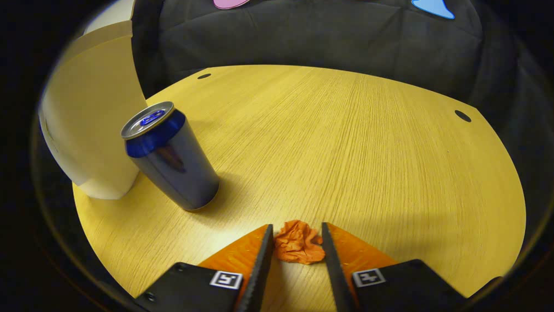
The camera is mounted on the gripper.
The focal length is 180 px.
**Question:** how far pixel (208, 193) from pixel (388, 174)
A) 19 centimetres
B) 31 centimetres
**Answer:** A) 19 centimetres

**Question:** how far pixel (165, 151) from pixel (279, 33)
A) 33 centimetres
B) 65 centimetres
C) 17 centimetres
**Answer:** B) 65 centimetres

**Question:** how far pixel (402, 208) from pixel (263, 146)
A) 11 centimetres
B) 18 centimetres
**Answer:** B) 18 centimetres

**Question:** Report the depth value at pixel (402, 68).
A) 41 centimetres
B) 89 centimetres
C) 19 centimetres
D) 193 centimetres
**Answer:** A) 41 centimetres

**Question:** Could you check which is nearer to the camera, pixel (388, 174) or pixel (402, 208)?
A) pixel (388, 174)
B) pixel (402, 208)
**Answer:** B) pixel (402, 208)

**Question:** Pixel (279, 33) further away than pixel (165, 151)?
A) Yes
B) No
**Answer:** A) Yes

